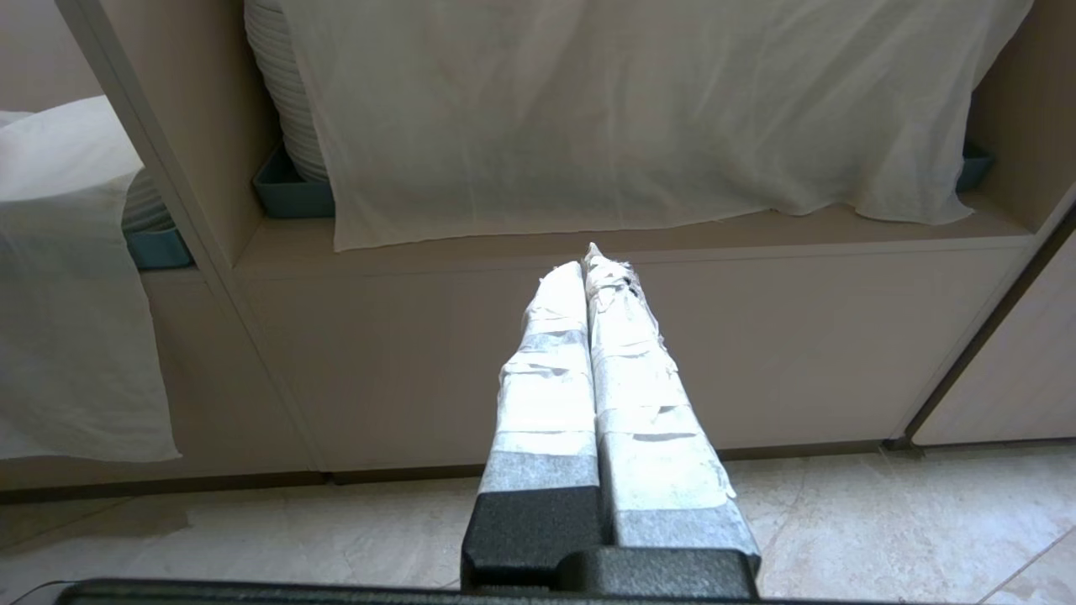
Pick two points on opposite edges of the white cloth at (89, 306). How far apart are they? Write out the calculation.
True size ≈ 41.0 cm
Edges: (89, 98), (89, 457)
Apparent size = 457 - 98 = 359 px
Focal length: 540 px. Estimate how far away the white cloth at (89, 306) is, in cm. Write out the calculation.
Depth = focal length × true size / apparent size = 540 × 41.0 / 359 = 61.7 cm
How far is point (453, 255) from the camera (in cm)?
52.5
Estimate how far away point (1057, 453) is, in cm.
78.2
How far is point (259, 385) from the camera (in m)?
0.618
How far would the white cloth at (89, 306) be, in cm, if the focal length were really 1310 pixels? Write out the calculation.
Depth = focal length × true size / apparent size = 1310 × 41.0 / 359 = 149.6 cm
